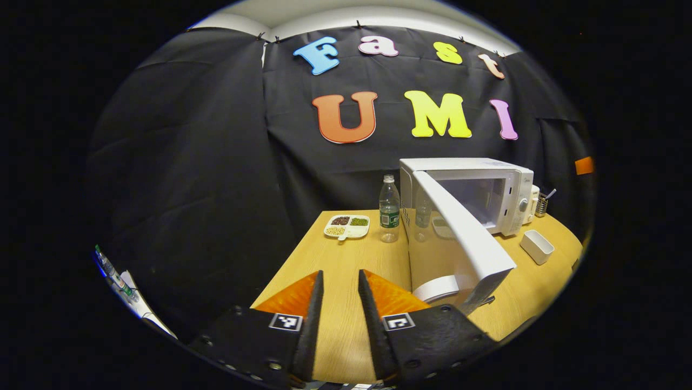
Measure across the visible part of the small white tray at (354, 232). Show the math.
Real size ≈ 14.8 cm
Opposite edges: (325, 227), (368, 227)
Size in the image = 368 - 325 = 43 px
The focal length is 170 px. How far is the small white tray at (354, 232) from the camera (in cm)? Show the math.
Depth = focal length * real size / size in the image = 170 * 14.8 / 43 = 58.5 cm
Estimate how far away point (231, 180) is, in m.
0.58
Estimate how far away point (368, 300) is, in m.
0.09
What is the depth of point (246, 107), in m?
0.57
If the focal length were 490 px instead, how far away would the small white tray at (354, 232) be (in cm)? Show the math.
Depth = focal length * real size / size in the image = 490 * 14.8 / 43 = 168.7 cm
